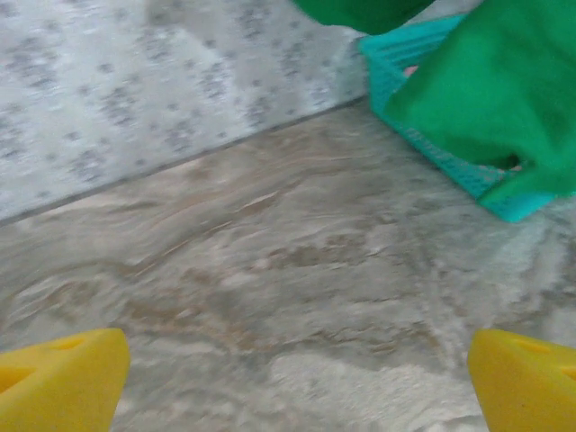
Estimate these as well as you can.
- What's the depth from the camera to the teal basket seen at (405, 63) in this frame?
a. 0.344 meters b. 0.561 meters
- b
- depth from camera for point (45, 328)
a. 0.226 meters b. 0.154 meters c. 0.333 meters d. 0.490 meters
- c
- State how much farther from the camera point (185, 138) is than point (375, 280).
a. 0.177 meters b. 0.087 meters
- b
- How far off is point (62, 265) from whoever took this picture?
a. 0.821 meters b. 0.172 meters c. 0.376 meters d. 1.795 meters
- c
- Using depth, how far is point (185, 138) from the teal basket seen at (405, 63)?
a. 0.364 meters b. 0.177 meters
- a
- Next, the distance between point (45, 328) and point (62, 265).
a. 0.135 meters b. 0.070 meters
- b
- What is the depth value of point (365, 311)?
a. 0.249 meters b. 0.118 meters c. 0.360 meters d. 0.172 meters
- c
